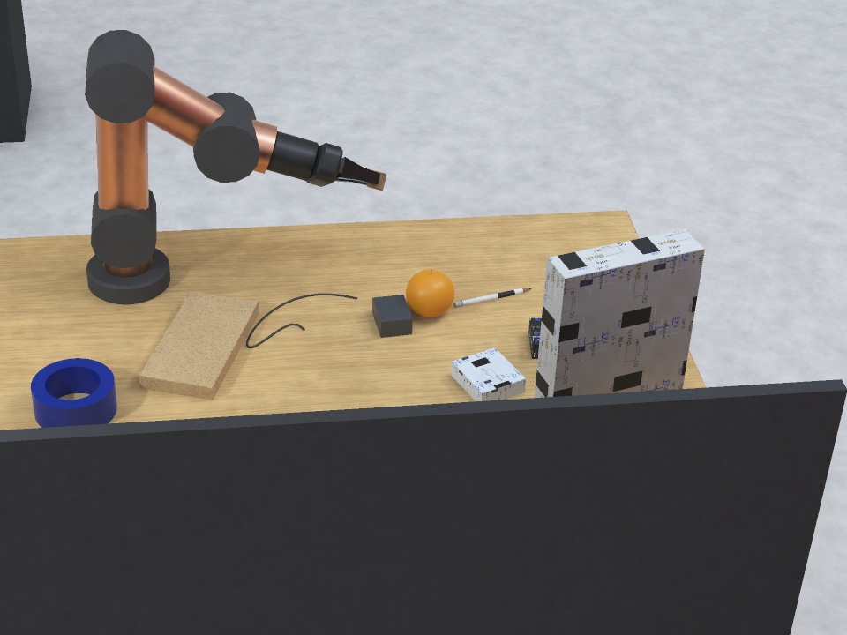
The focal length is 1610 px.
| camera-to-pen near x=490, y=297 distance (metres) | 2.5 |
| distance camera to the block near x=392, y=316 (metres) | 2.4 |
| the surface at x=218, y=365 camera distance (metres) | 2.3 |
| measured depth of the box near x=199, y=345 (metres) | 2.4 |
| the box near x=199, y=345 ↔ the pen near x=490, y=297 distance (metres) | 0.5 |
